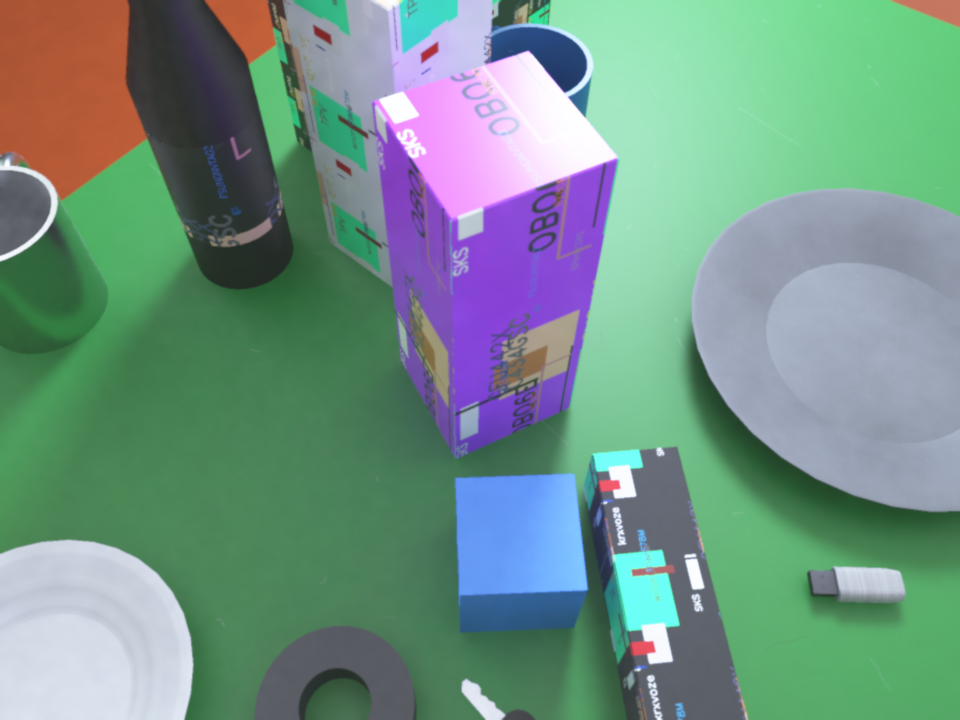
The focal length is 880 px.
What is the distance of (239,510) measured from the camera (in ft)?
1.499

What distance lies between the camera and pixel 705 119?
24.64 inches

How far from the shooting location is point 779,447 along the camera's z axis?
0.458 metres

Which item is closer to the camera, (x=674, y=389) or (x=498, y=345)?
(x=498, y=345)

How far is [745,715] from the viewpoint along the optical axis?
14.46 inches

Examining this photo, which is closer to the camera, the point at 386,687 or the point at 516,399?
the point at 386,687

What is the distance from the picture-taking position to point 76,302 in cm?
49.8

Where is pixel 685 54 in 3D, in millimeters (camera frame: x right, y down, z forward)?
(156, -232, 665)

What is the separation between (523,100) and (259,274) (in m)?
0.239

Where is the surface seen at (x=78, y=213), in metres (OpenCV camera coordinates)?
(-0.260, -0.095, 0.569)

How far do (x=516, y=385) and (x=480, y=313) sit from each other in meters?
0.077

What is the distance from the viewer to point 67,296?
19.27 inches

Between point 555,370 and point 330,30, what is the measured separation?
195mm

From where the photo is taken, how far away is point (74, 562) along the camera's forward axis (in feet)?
1.393

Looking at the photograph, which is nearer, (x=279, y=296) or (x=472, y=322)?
(x=472, y=322)

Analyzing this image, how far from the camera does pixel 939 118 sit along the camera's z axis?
63.0cm

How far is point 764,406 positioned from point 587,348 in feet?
0.342
